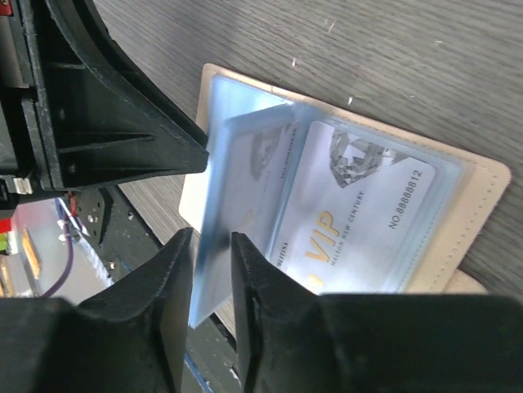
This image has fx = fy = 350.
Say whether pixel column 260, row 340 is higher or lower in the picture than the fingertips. Lower
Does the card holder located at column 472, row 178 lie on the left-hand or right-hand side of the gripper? Right
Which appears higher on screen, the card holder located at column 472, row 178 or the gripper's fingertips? The card holder located at column 472, row 178
